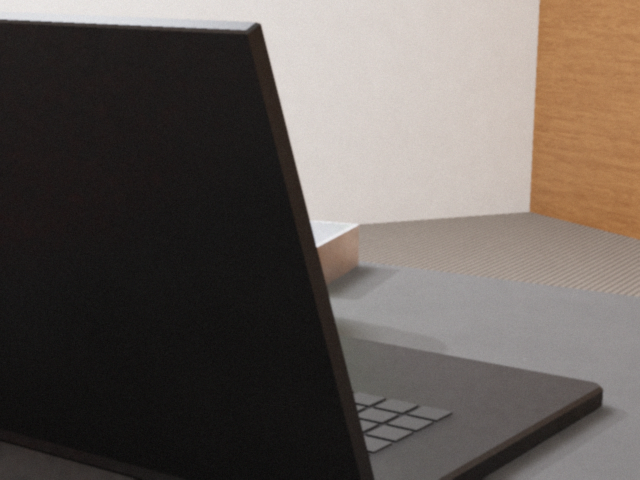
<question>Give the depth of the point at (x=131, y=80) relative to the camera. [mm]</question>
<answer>479 millimetres or so.</answer>
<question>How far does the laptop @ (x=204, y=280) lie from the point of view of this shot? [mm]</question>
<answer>Around 517 millimetres.</answer>
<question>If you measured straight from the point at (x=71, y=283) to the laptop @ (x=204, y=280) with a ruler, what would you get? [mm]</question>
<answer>I'd say 74 millimetres.</answer>
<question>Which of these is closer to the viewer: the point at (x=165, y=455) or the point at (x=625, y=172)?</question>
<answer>Should be the point at (x=165, y=455).</answer>
